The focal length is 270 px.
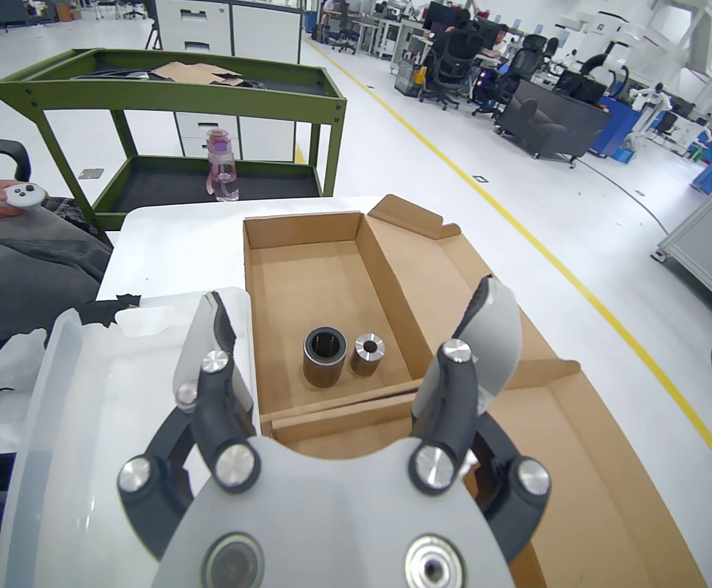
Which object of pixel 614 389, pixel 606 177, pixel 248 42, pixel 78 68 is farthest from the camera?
pixel 606 177

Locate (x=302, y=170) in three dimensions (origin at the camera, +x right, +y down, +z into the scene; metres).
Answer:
(-0.181, -0.434, 1.023)

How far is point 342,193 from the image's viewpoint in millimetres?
1750

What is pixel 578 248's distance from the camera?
183.9 centimetres

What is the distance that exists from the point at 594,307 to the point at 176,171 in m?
2.163

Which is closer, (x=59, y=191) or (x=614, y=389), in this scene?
(x=614, y=389)

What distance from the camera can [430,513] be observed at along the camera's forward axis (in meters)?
0.050

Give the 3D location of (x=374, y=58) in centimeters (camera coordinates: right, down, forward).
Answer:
(52.6, -468.4, 535.5)

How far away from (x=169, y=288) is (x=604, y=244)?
9.153 ft

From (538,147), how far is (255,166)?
340.5cm

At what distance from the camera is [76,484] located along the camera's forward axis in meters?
0.247

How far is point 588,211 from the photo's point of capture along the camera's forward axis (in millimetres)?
2327

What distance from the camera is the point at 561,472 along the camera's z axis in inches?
11.38

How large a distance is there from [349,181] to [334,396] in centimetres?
175.8

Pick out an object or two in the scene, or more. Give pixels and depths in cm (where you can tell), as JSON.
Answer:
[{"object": "clear plastic bin", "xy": [83, 389]}, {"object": "dark sleeve", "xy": [325, 357]}, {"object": "smaller silver cylinder", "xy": [369, 354], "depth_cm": 33.6}, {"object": "pink bottle", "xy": [222, 166], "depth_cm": 80.1}]

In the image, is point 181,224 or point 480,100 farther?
point 480,100

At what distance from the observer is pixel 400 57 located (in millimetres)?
4321

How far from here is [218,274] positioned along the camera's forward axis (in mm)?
449
